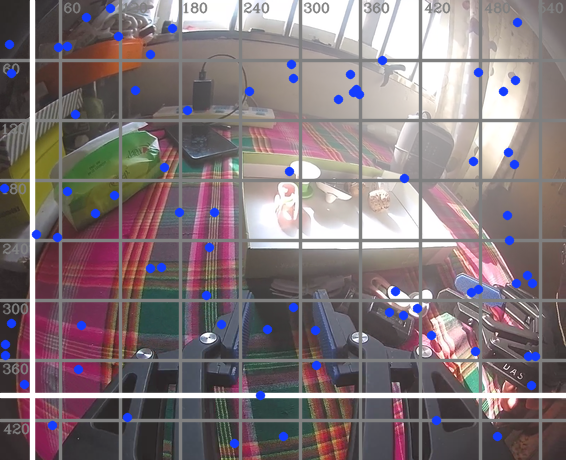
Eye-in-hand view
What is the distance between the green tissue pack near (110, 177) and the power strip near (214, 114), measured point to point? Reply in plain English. The actual distance between the green tissue pack near (110, 177) and the power strip near (214, 114) is close to 26.9 cm.
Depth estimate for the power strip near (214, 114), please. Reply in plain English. The camera sees the power strip near (214, 114) at a depth of 36.3 cm.
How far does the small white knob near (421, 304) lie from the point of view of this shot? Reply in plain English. The small white knob near (421, 304) is at a depth of 16.2 cm.
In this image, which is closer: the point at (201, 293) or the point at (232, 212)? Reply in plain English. Out of the point at (201, 293) and the point at (232, 212), closest to the camera is the point at (201, 293).
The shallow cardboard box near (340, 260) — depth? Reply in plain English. The distance between the camera and the shallow cardboard box near (340, 260) comes out to 16.6 cm.
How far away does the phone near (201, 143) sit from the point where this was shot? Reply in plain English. The phone near (201, 143) has a depth from the camera of 29.2 cm.
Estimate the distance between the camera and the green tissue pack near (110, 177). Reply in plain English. In this image, the depth of the green tissue pack near (110, 177) is roughly 17.1 cm.
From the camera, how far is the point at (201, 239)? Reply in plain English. The distance between the camera and the point at (201, 239) comes out to 18.8 cm.
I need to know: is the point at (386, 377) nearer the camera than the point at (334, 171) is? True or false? true
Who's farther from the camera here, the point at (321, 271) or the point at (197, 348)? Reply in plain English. In terms of distance to the camera, between the point at (321, 271) and the point at (197, 348) the larger belongs to the point at (321, 271).
